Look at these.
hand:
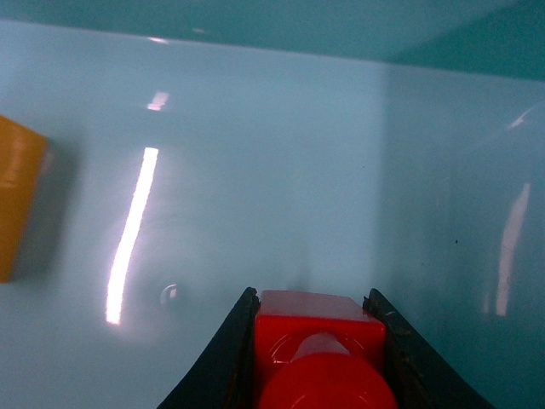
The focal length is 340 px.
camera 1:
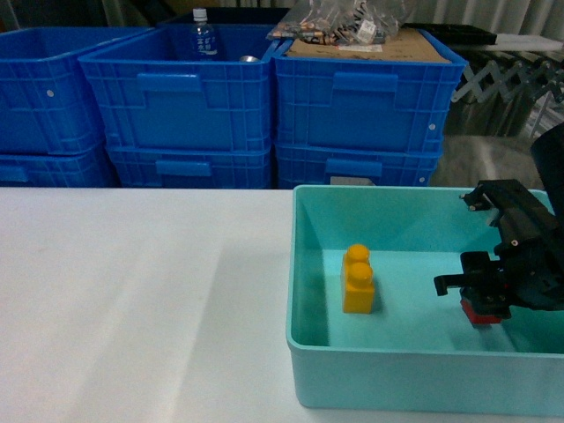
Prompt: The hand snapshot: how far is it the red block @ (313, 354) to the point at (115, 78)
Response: Looks like 138 mm.

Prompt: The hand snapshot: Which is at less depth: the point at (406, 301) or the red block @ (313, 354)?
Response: Should be the red block @ (313, 354).

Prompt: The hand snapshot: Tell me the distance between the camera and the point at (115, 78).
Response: The camera is 144 mm from the point at (115, 78).

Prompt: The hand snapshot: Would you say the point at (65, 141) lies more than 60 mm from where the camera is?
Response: Yes.

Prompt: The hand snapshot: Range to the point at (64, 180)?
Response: I'd say 140 mm.

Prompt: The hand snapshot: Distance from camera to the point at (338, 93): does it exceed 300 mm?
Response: No.

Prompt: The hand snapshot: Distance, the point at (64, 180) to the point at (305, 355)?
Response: Roughly 125 mm in a straight line.

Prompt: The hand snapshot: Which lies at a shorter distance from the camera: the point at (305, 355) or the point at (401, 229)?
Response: The point at (305, 355) is closer.

